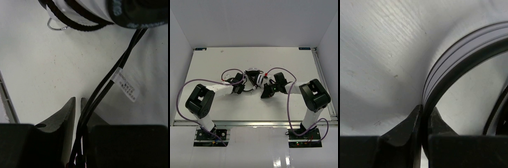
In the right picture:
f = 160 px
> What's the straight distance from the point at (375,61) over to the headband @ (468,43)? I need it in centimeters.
6.9
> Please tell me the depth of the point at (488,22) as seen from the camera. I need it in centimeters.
14.7
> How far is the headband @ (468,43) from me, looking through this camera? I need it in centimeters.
11.6
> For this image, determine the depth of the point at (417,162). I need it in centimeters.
9.7
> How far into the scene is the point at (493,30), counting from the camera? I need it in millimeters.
115
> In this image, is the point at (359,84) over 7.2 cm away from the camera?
yes
